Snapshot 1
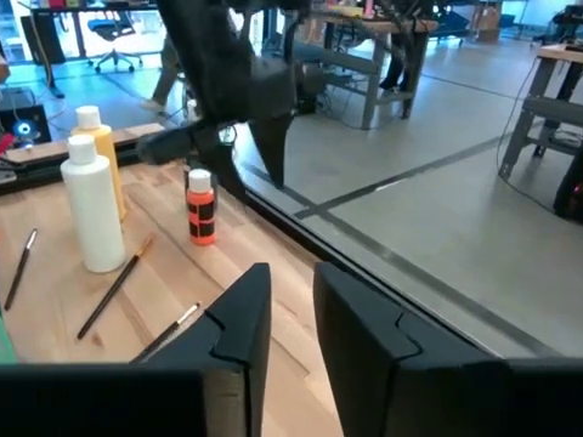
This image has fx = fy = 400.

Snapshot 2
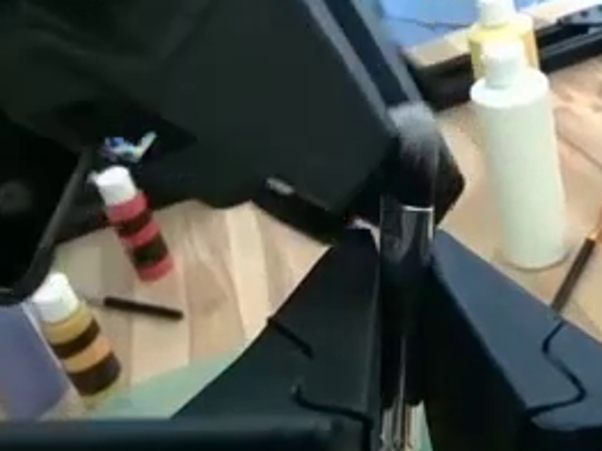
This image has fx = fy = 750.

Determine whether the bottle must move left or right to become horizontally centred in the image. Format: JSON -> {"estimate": "left"}
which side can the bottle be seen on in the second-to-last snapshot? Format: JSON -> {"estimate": "left"}
